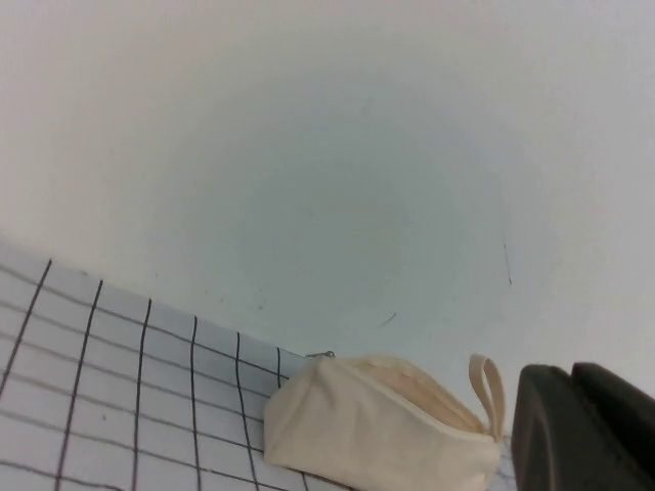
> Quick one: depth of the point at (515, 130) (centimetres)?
That's 59.4 centimetres.
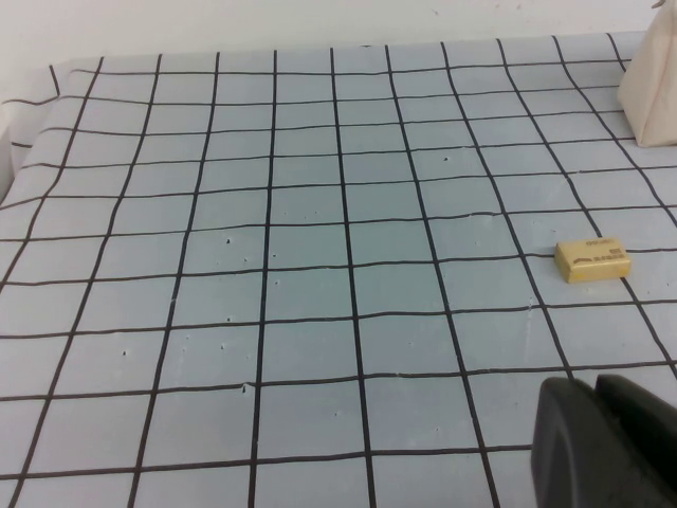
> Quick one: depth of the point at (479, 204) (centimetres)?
That's 40.1 centimetres.
